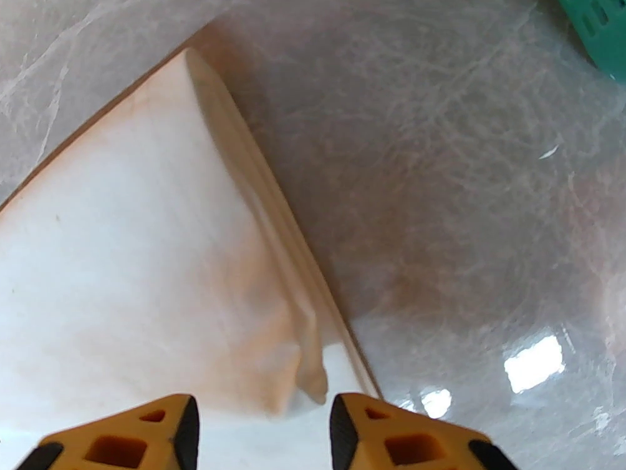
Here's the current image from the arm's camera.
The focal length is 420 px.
From the end effector fingertips to the white cloth at (151, 266) it is 6.2 cm.
